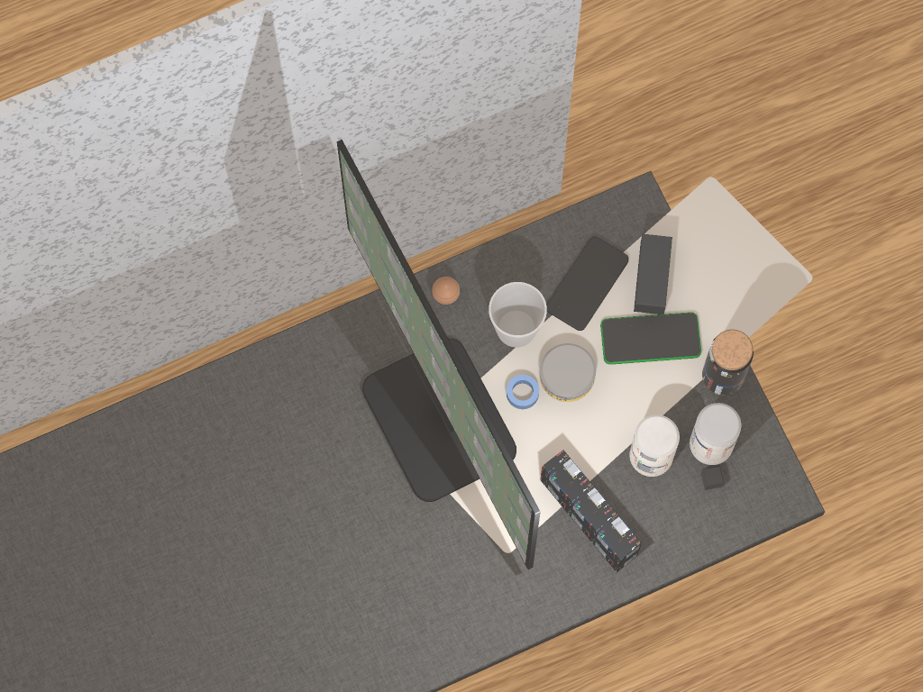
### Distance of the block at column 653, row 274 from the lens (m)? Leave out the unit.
3.89

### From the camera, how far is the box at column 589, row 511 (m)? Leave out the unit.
3.74

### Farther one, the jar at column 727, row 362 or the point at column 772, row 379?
point at column 772, row 379

